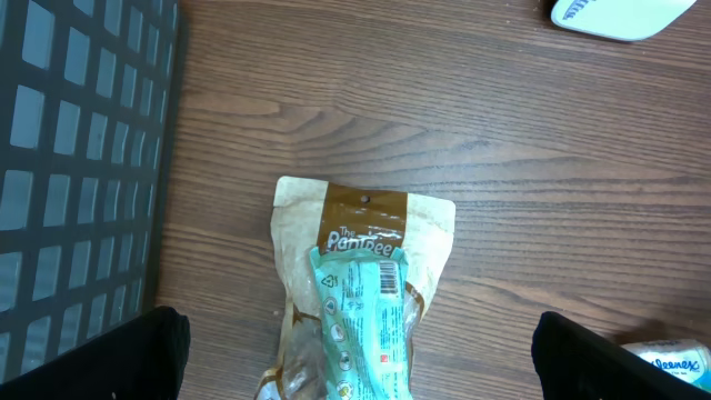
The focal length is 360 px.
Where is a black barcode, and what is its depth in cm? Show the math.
Position in the image: (389, 266)
Opposite edges: (388, 260), (388, 293)
Size in the image = 293 - 260 = 33 px
Actual size ≈ 2.5 cm
Distance = focal length · actual size / size in the image = 360 · 2.5 / 33 = 27.3 cm
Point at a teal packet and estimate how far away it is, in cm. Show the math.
Position in the image: (359, 276)
Opposite edges: (322, 324), (404, 322)
Size in the image = √((404 - 322)² + (324 - 322)²) = 82 px
Actual size ≈ 6.1 cm
Distance = focal length · actual size / size in the image = 360 · 6.1 / 82 = 26.8 cm
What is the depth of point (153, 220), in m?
0.283
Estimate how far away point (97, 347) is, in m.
0.069
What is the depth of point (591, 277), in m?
0.311
